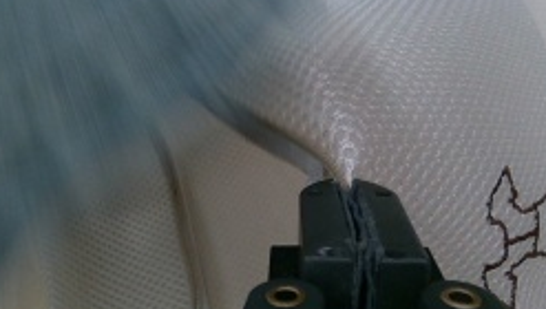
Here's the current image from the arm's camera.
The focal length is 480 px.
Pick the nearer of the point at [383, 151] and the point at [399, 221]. the point at [399, 221]
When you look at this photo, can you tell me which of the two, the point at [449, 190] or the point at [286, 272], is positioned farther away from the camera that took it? the point at [449, 190]
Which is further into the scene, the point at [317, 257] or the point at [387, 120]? the point at [387, 120]
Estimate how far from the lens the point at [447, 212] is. 14.3 cm
